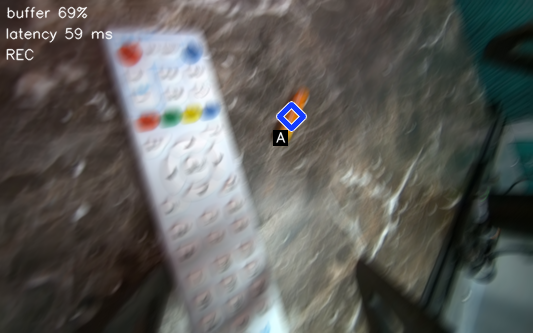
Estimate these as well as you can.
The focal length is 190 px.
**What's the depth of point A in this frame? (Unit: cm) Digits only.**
14.4

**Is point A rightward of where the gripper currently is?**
Yep.

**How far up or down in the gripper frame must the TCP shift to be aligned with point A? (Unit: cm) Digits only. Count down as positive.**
-5.1

